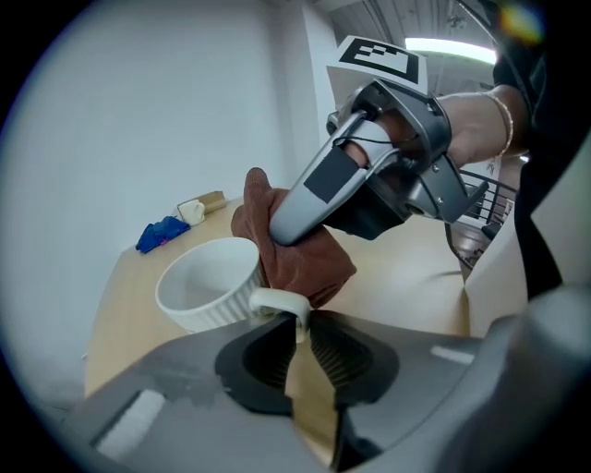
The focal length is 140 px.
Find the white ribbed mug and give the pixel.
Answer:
[208,283]

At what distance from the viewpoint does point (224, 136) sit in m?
0.646

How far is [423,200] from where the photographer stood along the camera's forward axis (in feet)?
0.257

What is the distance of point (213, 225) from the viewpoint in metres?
0.457

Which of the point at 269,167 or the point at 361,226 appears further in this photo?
the point at 269,167

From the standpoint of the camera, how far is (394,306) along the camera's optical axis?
5.68 inches

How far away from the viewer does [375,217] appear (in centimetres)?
11.5

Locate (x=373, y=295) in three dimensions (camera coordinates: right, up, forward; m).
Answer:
(0.099, -0.075, 0.164)

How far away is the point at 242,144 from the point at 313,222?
0.941 metres

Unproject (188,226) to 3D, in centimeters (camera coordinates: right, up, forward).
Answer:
(-42.8, 4.6, 46.8)

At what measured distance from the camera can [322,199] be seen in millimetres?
80

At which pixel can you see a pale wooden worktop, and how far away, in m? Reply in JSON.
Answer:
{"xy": [406, 276], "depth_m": 0.179}

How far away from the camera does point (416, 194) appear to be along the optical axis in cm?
7.9

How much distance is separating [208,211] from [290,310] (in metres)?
0.690

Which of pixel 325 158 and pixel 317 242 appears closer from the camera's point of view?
pixel 325 158

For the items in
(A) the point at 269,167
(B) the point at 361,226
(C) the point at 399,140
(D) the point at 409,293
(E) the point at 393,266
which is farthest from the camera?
(A) the point at 269,167

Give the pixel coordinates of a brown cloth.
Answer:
(300,259)

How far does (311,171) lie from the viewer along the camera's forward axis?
78 mm

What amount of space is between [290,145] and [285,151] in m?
0.079

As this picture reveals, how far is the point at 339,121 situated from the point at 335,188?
3.29 inches
